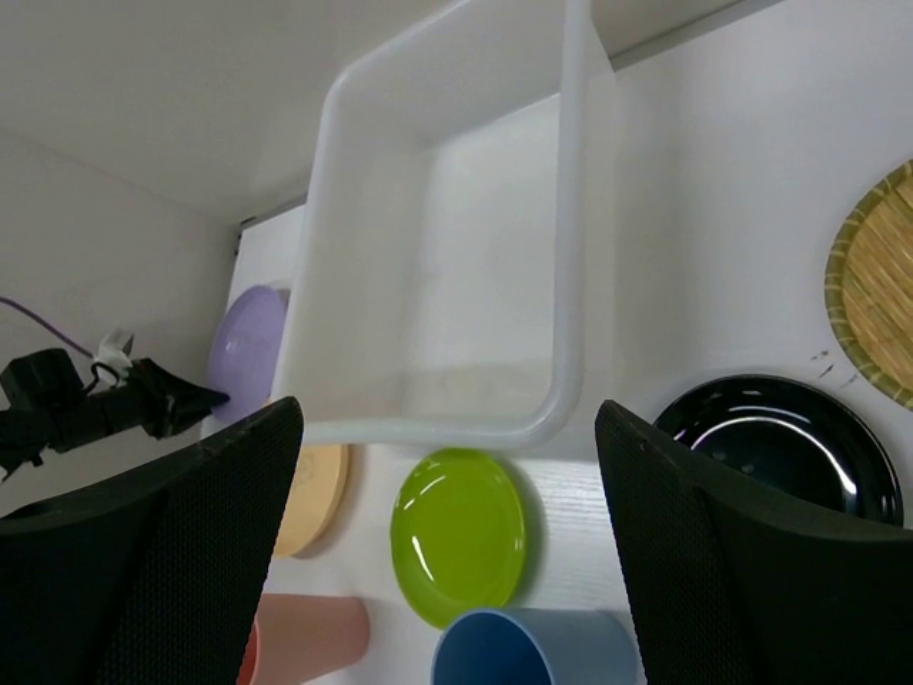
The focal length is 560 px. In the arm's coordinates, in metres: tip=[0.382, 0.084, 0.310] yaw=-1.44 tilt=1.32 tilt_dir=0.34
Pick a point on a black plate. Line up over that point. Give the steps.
Black plate: pixel (775, 428)
Spot straight below the gripper: (749, 496)
Offset right in the image ≈ 0.024 m
Offset up in the image ≈ 0.038 m
Image right, in the arm's axes = (cos(yaw), sin(yaw)) = (cos(-1.44), sin(-1.44)) = (0.130, -0.991)
Image up, in the arm's axes = (-sin(yaw), cos(yaw)) = (0.991, 0.130)
Move = offset right × image right + offset up × image up = 0.024 × (0.130, -0.991) + 0.038 × (0.991, 0.130) = (0.041, -0.019) m
Goal = tip + move = (0.382, 0.084) + (0.041, -0.019) = (0.423, 0.065) m
Length of the move = √(0.041² + (-0.019)²) = 0.045 m
Lined up before moving (within 0.02 m)? 0.045 ≥ 0.02, so no
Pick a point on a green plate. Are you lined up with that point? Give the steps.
Green plate: pixel (458, 531)
Spot straight below the gripper: (749, 496)
Offset right in the image ≈ -0.239 m
Offset up in the image ≈ -0.016 m
Image right, in the arm's axes = (cos(yaw), sin(yaw)) = (cos(-1.44), sin(-1.44)) = (0.130, -0.991)
Image up, in the arm's axes = (-sin(yaw), cos(yaw)) = (0.991, 0.130)
Move = offset right × image right + offset up × image up = -0.239 × (0.130, -0.991) + (-0.016) × (0.991, 0.130) = (-0.047, 0.235) m
Goal = tip + move = (0.382, 0.084) + (-0.047, 0.235) = (0.335, 0.319) m
Length of the move = √((-0.047)² + 0.235²) = 0.240 m
Lined up (within 0.02 m)? 0.240 ≥ 0.02, so no
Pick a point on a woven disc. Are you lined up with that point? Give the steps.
Woven disc: pixel (870, 264)
Spot straight below the gripper: (749, 496)
Offset right in the image ≈ 0.094 m
Offset up in the image ≈ 0.128 m
Image right, in the arm's axes = (cos(yaw), sin(yaw)) = (cos(-1.44), sin(-1.44)) = (0.130, -0.991)
Image up, in the arm's axes = (-sin(yaw), cos(yaw)) = (0.991, 0.130)
Move = offset right × image right + offset up × image up = 0.094 × (0.130, -0.991) + 0.128 × (0.991, 0.130) = (0.139, -0.077) m
Goal = tip + move = (0.382, 0.084) + (0.139, -0.077) = (0.521, 0.007) m
Length of the move = √(0.139² + (-0.077)²) = 0.159 m
Lined up (within 0.02 m)? 0.159 ≥ 0.02, so no
